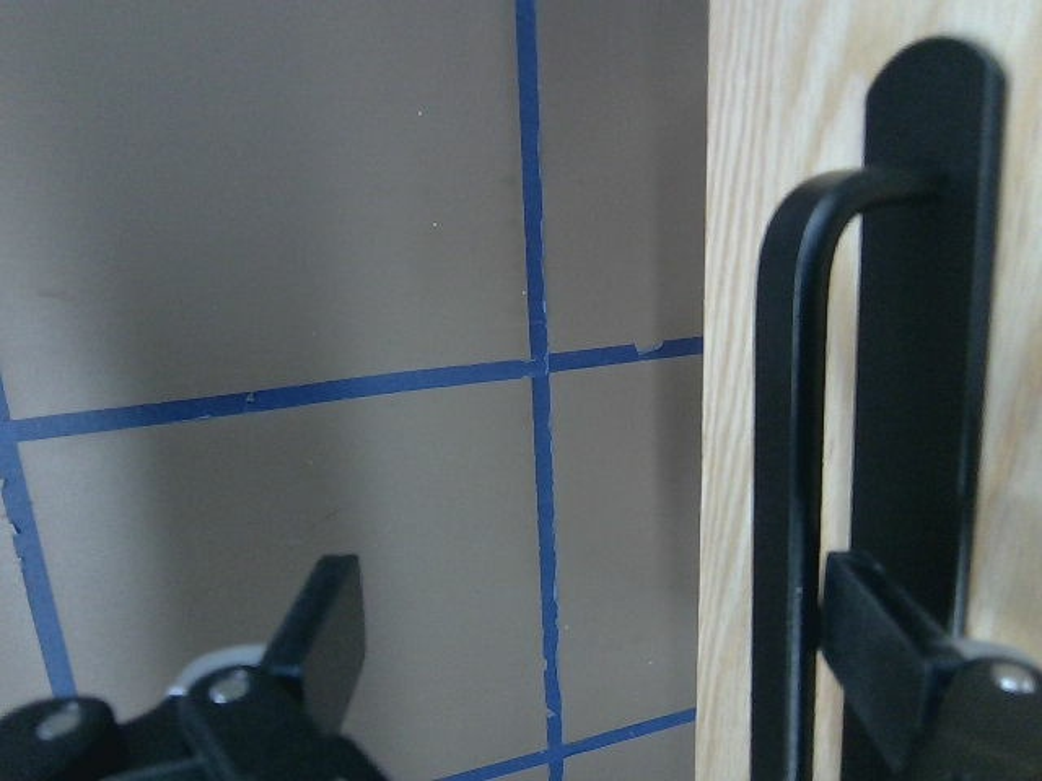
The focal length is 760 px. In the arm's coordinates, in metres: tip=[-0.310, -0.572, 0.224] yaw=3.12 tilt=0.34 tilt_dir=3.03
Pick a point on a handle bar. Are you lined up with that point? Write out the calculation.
Handle bar: pixel (790, 488)
Where the gripper would land: (413, 366)
Offset right in the picture ≈ 0.029 m
Offset up in the picture ≈ 0.024 m, ignoring height (the point only appears below the landing spot because of the viewpoint)
Picture right, in the arm's axes = (cos(yaw), sin(yaw)) = (cos(3.12), sin(3.12)) = (-1.000, 0.022)
Picture up, in the arm's axes = (-sin(yaw), cos(yaw)) = (-0.022, -1.000)
Move = offset right × picture right + offset up × picture up = 0.029 × (-1.000, 0.022) + 0.024 × (-0.022, -1.000) = (-0.030, -0.023) m
Target = tip + move = (-0.310, -0.572) + (-0.030, -0.023) = (-0.340, -0.595) m
Distance to move = √((-0.030)² + (-0.023)²) = 0.038 m
Lined up (within 0.02 m)? 0.038 ≥ 0.02, so no
